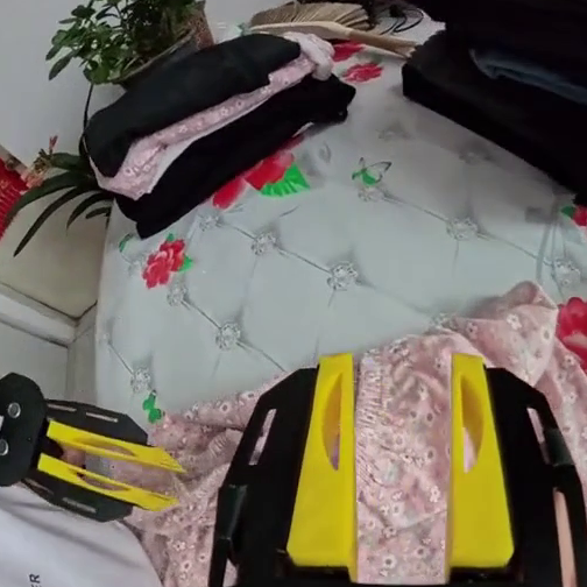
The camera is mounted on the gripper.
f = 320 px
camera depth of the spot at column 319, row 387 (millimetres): 98
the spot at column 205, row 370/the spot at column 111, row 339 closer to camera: spot at column 205, row 370
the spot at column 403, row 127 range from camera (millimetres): 366
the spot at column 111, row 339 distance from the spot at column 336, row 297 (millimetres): 299
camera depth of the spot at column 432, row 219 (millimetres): 287
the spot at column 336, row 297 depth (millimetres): 288
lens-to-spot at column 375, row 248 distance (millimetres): 296
